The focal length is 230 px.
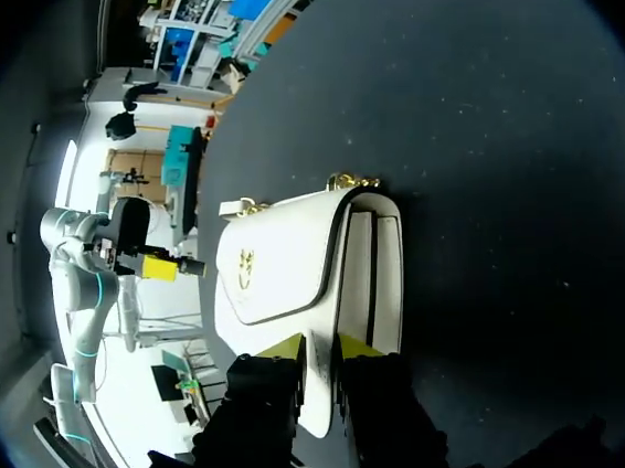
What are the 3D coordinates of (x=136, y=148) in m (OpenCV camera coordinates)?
(-2.468, -1.231, 2.433)

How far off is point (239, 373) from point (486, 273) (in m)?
0.12

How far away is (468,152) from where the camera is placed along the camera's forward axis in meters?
0.10

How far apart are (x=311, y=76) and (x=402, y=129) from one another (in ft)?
0.50

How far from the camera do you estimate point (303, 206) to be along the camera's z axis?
0.414 feet

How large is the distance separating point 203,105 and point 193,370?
10.991 feet

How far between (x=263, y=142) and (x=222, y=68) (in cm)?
337.6

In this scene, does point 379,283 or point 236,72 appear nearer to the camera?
point 379,283

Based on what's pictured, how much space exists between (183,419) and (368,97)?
156.50 inches

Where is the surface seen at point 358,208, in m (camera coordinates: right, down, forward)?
(0.024, -0.014, 0.120)

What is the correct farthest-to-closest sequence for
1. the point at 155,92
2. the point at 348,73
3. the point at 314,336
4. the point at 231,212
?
1. the point at 155,92
2. the point at 231,212
3. the point at 348,73
4. the point at 314,336

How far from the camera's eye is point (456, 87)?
0.10 meters

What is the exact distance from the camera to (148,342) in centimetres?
129.1

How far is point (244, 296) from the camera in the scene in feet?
0.54

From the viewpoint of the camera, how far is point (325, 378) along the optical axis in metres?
0.10

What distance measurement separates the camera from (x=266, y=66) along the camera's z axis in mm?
338

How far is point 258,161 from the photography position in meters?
0.31

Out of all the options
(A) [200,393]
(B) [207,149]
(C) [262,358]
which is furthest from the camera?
(A) [200,393]

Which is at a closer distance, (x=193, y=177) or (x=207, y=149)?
(x=207, y=149)

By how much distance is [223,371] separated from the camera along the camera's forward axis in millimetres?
470

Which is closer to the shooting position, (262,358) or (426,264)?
(262,358)

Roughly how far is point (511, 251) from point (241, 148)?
40.5cm

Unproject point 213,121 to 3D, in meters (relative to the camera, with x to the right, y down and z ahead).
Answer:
(-1.514, -1.727, 3.066)
